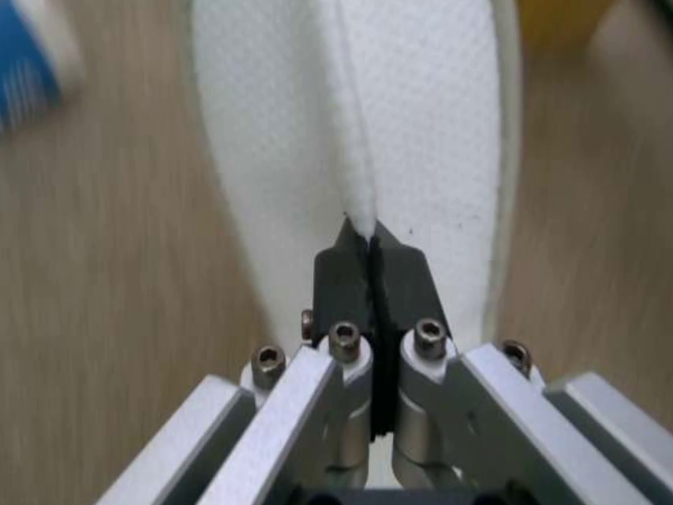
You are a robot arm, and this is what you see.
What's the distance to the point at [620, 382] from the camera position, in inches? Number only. 14.5
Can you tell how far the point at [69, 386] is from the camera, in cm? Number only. 25.7
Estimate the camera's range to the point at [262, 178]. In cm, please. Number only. 16.5
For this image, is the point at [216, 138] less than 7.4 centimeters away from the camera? No
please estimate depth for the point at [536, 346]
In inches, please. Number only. 13.9
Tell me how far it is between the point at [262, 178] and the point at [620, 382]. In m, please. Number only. 0.383
